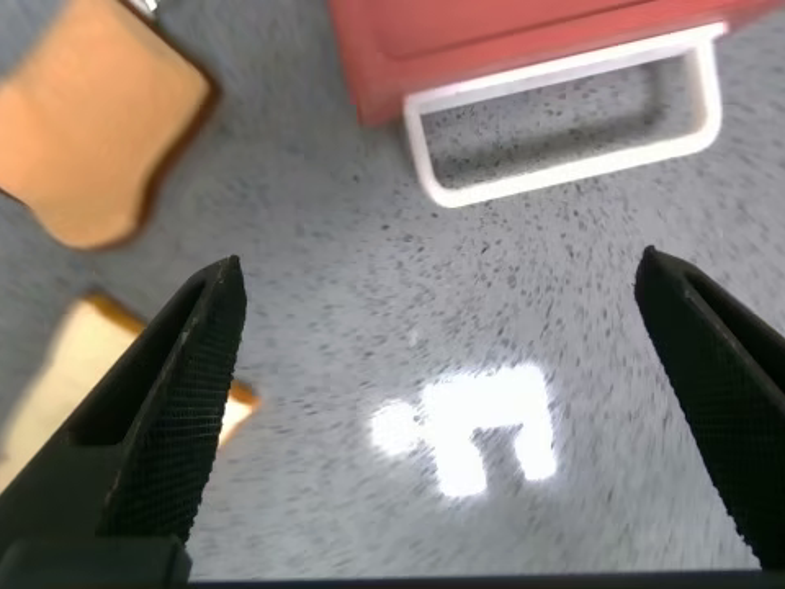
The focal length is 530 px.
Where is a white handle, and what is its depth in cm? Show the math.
Position in the image: (690, 43)
Opposite edges: (412, 155), (718, 85)
Size in pixels = √((718 - 412)² + (155 - 85)²) = 314 px
Actual size ≈ 15.2 cm
Distance = focal length · actual size / size in pixels = 530 · 15.2 / 314 = 25.7 cm
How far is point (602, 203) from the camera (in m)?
0.301
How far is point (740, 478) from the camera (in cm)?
8.6
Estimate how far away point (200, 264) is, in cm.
29.8
